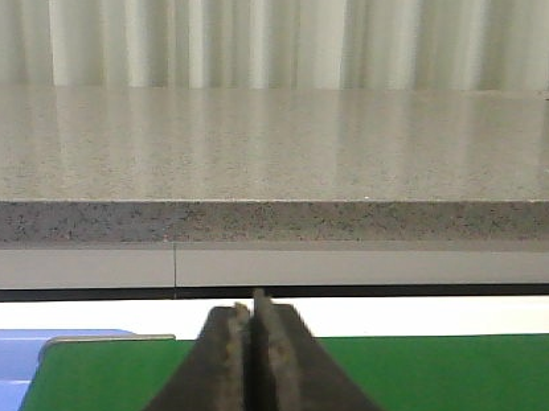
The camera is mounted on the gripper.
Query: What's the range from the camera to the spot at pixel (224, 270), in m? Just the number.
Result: 0.585
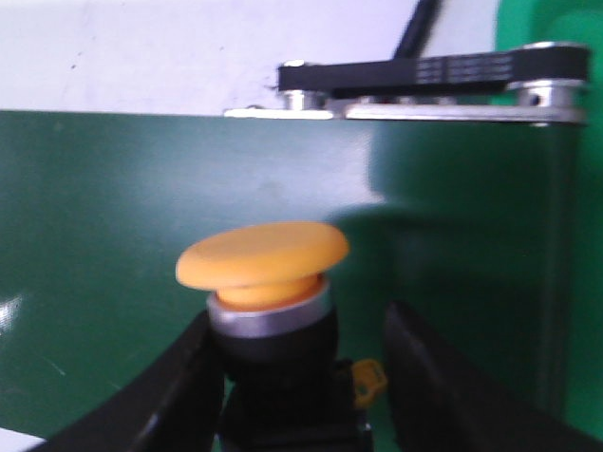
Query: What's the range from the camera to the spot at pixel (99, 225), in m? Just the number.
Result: 0.191
